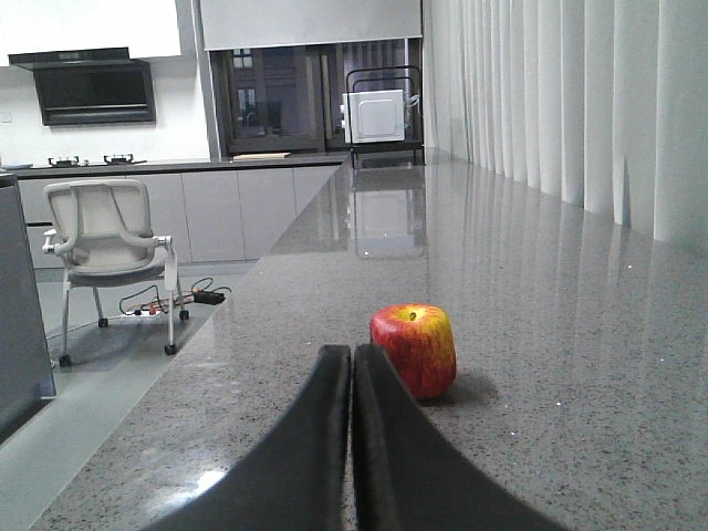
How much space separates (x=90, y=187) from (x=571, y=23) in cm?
208.4

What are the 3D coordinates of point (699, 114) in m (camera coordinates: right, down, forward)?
(0.509, -0.196, 0.805)

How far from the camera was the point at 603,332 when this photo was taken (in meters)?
0.536

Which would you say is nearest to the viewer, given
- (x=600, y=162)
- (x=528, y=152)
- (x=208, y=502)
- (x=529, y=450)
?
(x=208, y=502)

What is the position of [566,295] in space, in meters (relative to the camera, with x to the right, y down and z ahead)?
(0.253, 0.057, 0.648)

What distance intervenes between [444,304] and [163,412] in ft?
1.109

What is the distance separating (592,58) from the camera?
1.096 meters

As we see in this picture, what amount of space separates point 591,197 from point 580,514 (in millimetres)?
1015

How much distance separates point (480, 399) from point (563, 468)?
9.2 centimetres

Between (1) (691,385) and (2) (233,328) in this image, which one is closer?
(1) (691,385)

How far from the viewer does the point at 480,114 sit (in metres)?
2.307

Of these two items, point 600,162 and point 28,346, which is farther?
point 28,346

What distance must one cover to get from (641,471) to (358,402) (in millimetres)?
301

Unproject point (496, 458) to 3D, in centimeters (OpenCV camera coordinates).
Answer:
(9.1, 13.3, 34.6)

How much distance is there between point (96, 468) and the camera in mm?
363

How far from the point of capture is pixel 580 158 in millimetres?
1271

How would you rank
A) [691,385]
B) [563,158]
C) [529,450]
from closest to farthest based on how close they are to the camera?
1. [529,450]
2. [691,385]
3. [563,158]

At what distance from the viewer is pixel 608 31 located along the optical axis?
1.043 m

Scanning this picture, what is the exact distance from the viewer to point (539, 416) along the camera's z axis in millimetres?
393

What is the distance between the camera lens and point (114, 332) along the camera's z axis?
3055 mm

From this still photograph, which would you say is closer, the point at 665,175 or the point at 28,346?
the point at 665,175

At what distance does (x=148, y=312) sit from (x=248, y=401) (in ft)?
10.176

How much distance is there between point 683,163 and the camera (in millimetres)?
840
